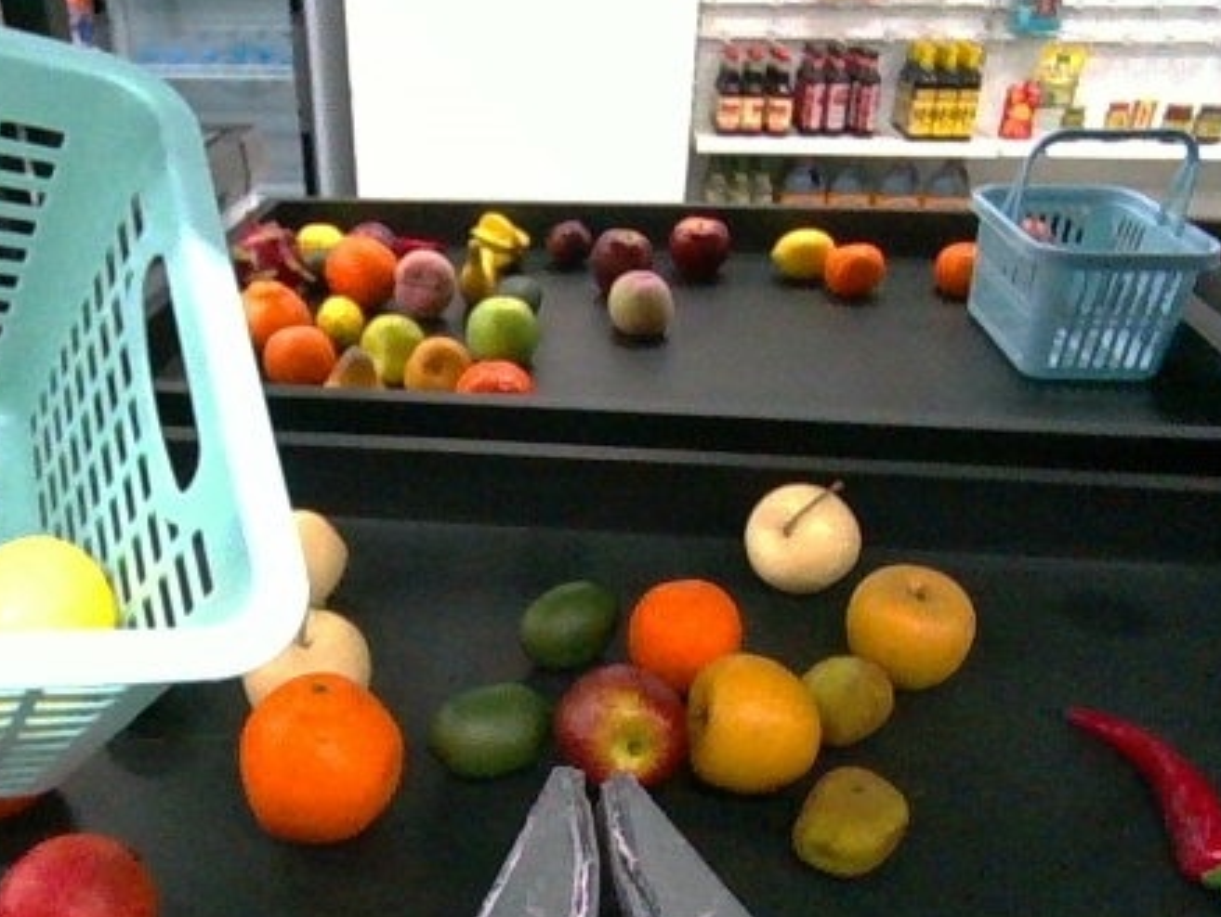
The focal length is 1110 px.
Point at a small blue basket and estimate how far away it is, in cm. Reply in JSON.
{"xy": [1080, 285], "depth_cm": 134.1}
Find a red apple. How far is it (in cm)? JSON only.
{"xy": [620, 720], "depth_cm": 66.9}
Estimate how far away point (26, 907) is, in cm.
53.9
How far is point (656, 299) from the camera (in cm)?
150.3
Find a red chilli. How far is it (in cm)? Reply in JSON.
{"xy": [1163, 784], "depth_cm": 67.7}
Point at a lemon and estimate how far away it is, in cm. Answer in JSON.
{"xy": [23, 586], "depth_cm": 40.8}
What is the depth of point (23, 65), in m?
0.43
